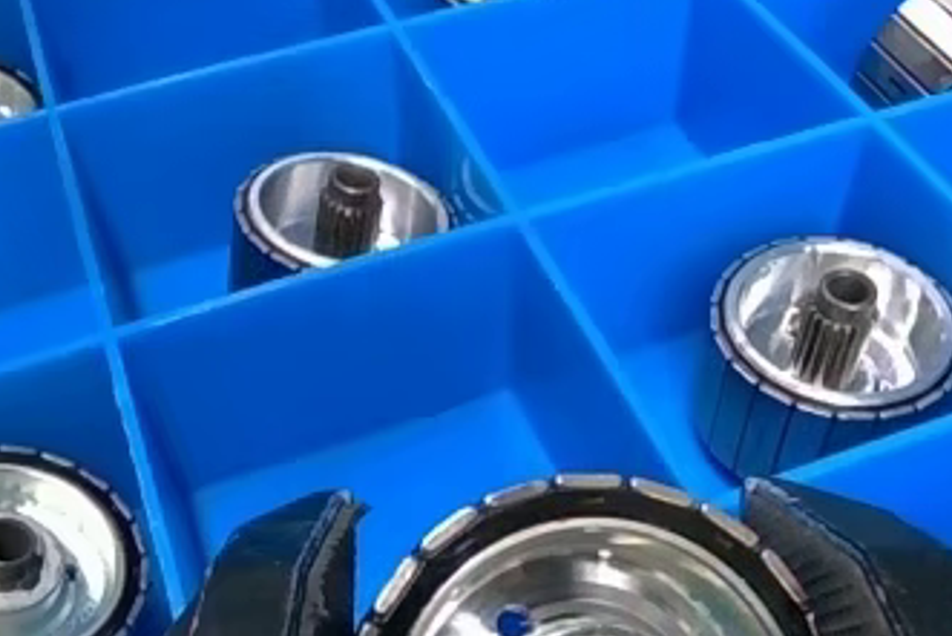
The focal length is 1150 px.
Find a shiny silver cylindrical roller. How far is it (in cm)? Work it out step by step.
Pixel: (841, 343)
Edge pixels: (697, 389), (946, 292)
Size in the image = √((946 - 697)² + (389 - 292)²) = 267 px
Actual size ≈ 3.4 cm
Distance from the camera = focal length · actual size / size in the image = 1150 · 3.4 / 267 = 14.6 cm
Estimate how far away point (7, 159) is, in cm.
16.2
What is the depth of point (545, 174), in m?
0.196
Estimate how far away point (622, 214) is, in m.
0.156
